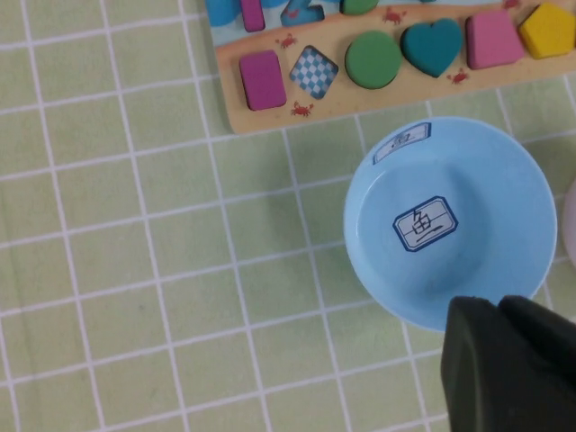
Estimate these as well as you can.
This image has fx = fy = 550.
Q1. Find the depth of the board at (271, 112).
(1) 613 millimetres
(2) 207 millimetres
(3) 357 millimetres
A1. 3

Q2. The point at (517, 174) — depth?
(1) 323 millimetres
(2) 148 millimetres
A2. 1

Q3. Estimate the distance from the camera to the blue bowl at (450, 220).
(1) 229 millimetres
(2) 355 millimetres
(3) 147 millimetres
(4) 95 millimetres
A3. 2

